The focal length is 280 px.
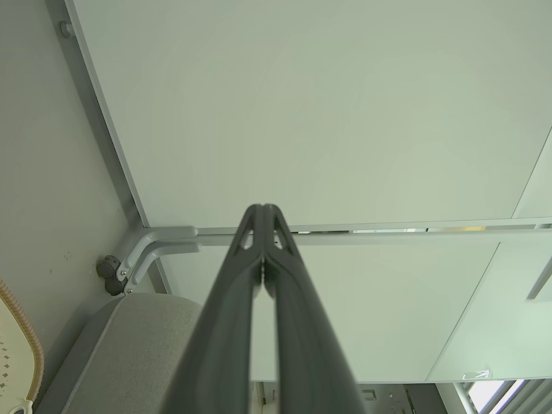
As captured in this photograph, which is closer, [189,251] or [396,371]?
[189,251]

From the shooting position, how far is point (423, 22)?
0.585 meters

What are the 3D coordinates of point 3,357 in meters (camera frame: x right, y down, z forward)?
(-0.403, 0.226, 0.377)

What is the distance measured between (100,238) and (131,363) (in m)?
0.370

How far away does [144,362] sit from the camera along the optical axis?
551mm

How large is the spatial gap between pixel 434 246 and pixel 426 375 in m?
0.874

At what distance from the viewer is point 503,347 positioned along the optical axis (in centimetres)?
132.0

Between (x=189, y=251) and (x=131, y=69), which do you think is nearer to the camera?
(x=131, y=69)

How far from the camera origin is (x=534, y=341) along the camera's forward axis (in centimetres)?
129.4

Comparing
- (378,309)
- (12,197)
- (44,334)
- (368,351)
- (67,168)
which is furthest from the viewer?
(368,351)

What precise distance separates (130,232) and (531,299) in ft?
4.931

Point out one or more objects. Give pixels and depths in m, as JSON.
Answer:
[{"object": "seat", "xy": [133, 339], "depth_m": 0.589}]

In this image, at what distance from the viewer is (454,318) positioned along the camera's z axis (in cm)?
118.5

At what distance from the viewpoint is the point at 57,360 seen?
596mm

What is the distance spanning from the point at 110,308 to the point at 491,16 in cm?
106.9

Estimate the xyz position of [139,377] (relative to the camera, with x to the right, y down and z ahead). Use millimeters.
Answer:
(-263, 330, 528)

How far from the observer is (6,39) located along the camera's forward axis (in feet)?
1.537

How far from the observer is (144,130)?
0.714 m
